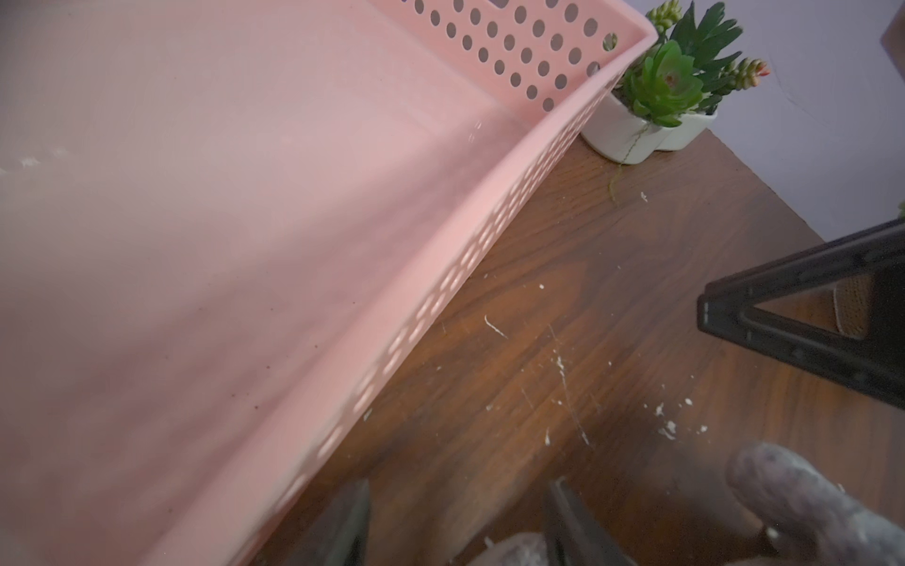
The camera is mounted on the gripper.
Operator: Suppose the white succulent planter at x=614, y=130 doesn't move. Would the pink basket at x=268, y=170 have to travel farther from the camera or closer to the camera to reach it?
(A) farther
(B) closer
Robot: A
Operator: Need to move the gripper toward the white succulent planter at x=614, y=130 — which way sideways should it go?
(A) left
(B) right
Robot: B
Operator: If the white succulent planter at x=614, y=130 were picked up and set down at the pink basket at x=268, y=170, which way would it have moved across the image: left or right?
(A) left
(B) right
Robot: A
